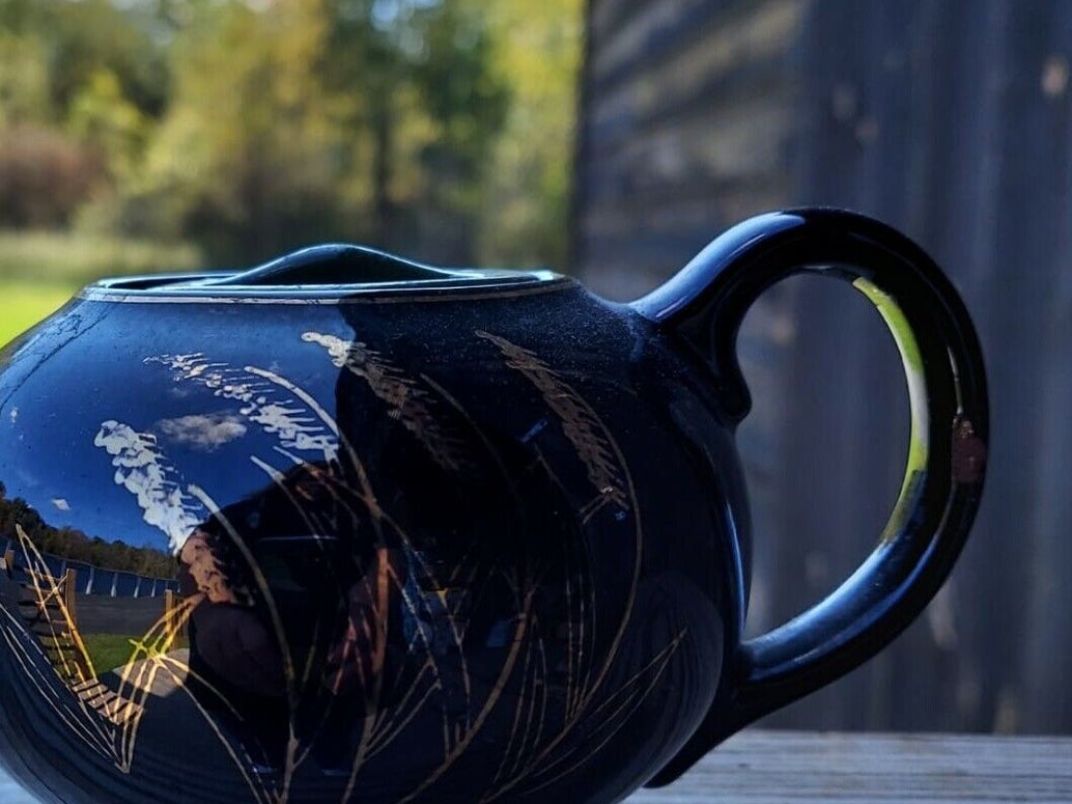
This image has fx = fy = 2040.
If I'm looking through this camera, how far away is the point at (432, 678) (inches)? Tell me briefly. The point at (432, 678) sits 11.6 inches from the camera.
Say which is nearer to the lens: the black teapot or the teapot handle. Use a full sentence. Between the black teapot and the teapot handle, the one that comes first in depth is the black teapot.
Need depth of the teapot lid from the camera. Measure in inches. Tell me briefly. The teapot lid is at a depth of 12.9 inches.
Depth of the point at (292, 459) from the viewer (inches)? Use a full sentence. In camera coordinates, the point at (292, 459) has a depth of 11.6 inches.
So how far away from us is the point at (44, 424) in this picture (inches)? Use a full sentence. The point at (44, 424) has a depth from the camera of 12.2 inches.
Work out how far the point at (67, 660) is from the camera's viewpoint. Measure in inches. Use a full sentence. From where the picture was taken, the point at (67, 660) is about 12.0 inches away.
